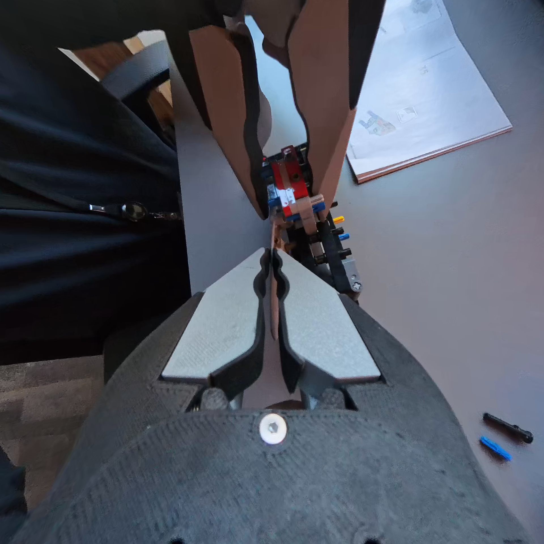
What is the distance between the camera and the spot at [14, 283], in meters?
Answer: Roughly 0.242 meters.
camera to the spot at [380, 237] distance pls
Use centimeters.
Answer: Around 20.2 centimeters.
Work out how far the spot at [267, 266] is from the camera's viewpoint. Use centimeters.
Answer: Roughly 12.2 centimeters from the viewpoint.
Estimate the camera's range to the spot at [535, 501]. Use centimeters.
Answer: Close to 14.7 centimeters.
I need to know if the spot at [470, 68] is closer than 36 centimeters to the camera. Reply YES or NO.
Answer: YES
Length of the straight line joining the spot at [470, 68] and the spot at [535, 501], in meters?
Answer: 0.339 meters
